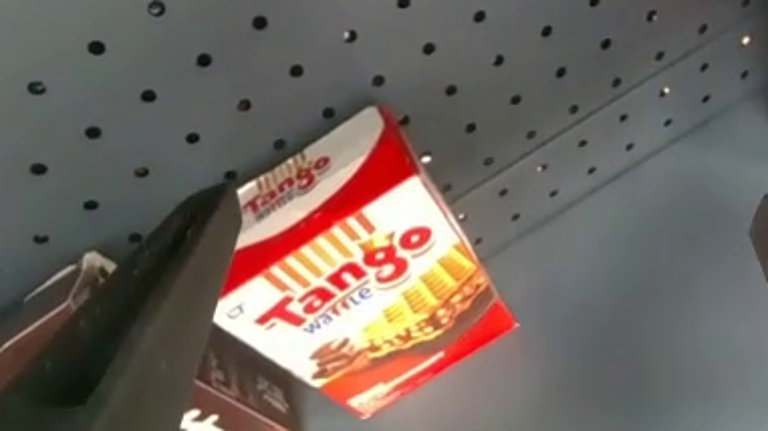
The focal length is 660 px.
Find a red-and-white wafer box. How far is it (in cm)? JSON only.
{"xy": [359, 299], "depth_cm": 28.4}
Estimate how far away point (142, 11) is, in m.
0.216
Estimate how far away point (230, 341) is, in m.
0.343
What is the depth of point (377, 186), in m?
0.245
